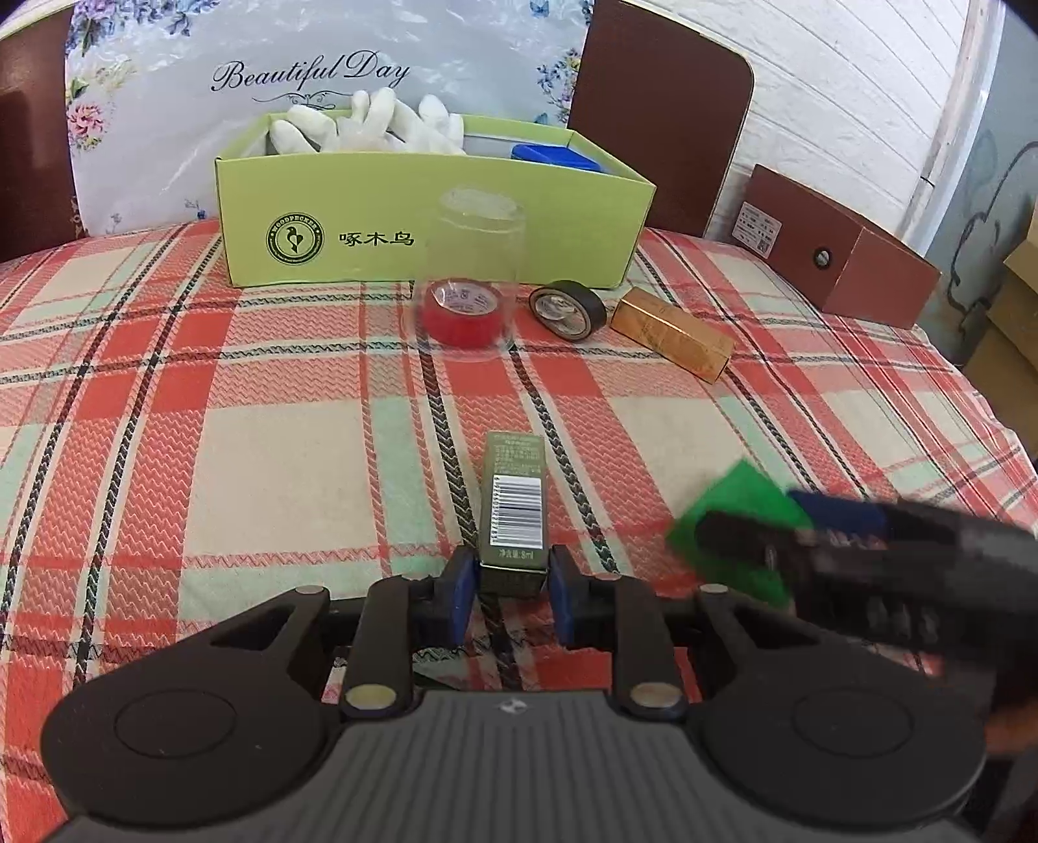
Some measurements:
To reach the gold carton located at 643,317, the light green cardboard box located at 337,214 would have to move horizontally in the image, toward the right.
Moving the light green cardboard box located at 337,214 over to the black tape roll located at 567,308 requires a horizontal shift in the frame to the right.
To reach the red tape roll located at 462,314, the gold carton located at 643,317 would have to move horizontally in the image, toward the left.
